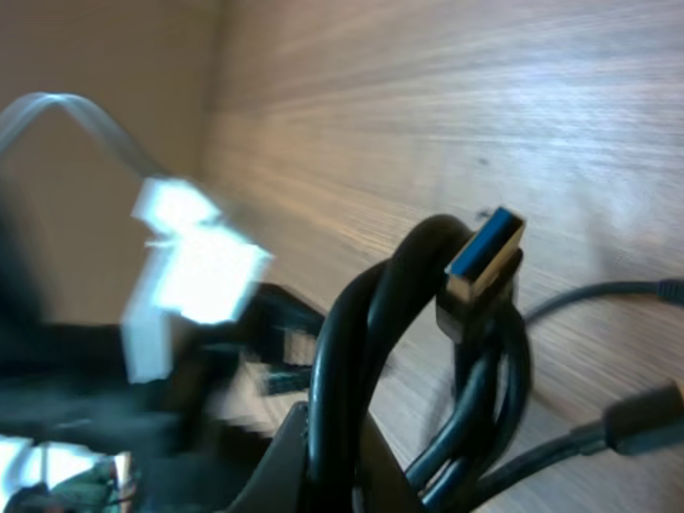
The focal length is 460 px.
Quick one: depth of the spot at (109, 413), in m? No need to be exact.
0.18 m
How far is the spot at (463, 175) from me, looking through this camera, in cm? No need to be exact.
31 cm
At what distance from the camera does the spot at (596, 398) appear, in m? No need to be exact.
0.23 m
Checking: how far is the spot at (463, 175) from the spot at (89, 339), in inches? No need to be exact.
10 in
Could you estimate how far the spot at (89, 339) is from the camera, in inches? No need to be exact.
8 in
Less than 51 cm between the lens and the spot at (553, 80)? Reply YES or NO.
YES
